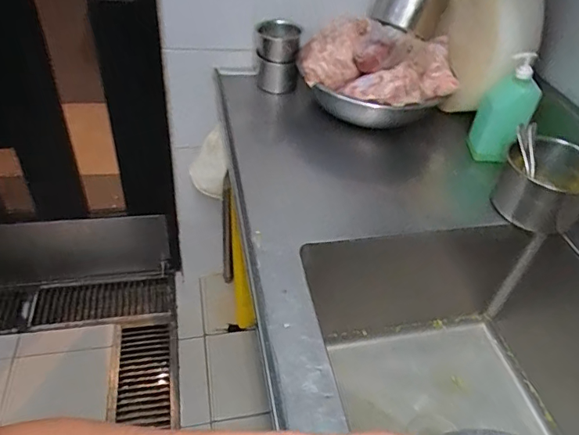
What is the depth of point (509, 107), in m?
0.953
